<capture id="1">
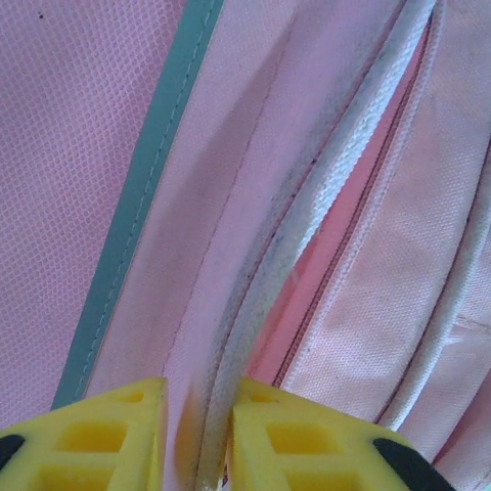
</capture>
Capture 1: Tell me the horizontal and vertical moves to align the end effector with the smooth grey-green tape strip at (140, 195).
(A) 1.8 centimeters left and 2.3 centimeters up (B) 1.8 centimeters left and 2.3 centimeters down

(A) 1.8 centimeters left and 2.3 centimeters up

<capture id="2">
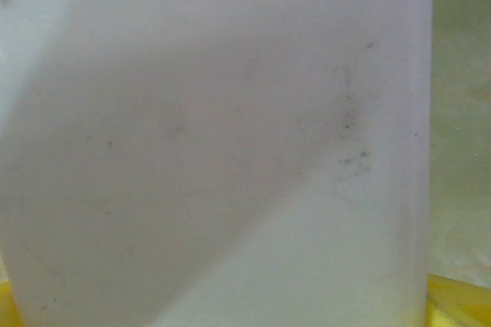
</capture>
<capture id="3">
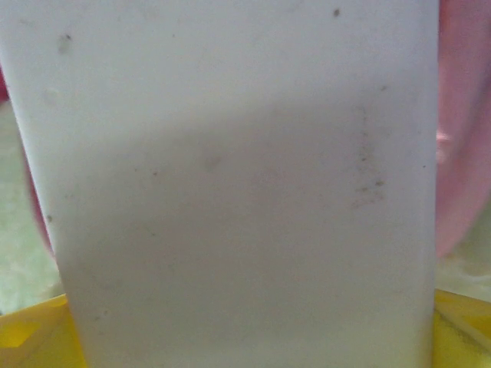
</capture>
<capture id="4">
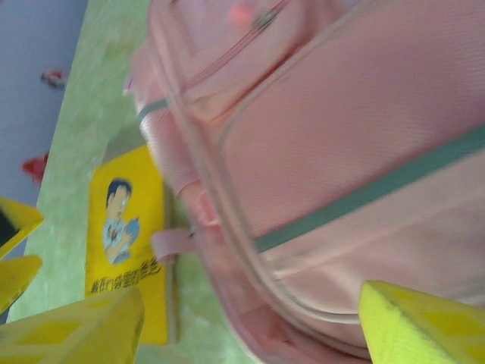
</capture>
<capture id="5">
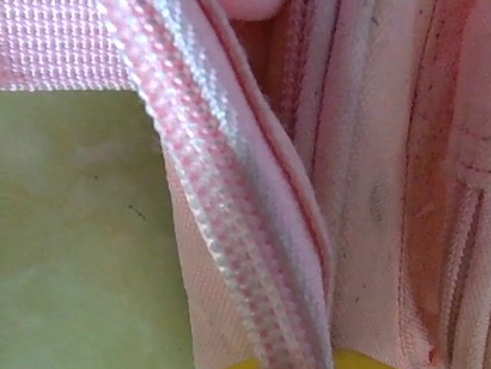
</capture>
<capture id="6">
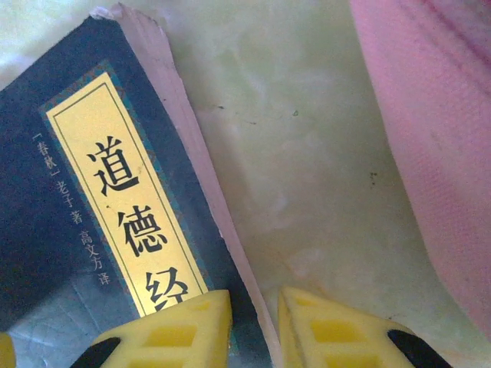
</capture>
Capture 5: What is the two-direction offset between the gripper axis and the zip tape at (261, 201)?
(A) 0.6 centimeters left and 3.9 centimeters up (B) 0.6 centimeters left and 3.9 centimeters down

(A) 0.6 centimeters left and 3.9 centimeters up

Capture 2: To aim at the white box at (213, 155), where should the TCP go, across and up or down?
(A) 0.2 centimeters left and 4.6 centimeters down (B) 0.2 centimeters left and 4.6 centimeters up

(B) 0.2 centimeters left and 4.6 centimeters up

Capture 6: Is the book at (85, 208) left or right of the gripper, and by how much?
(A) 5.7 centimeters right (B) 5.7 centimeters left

(B) 5.7 centimeters left

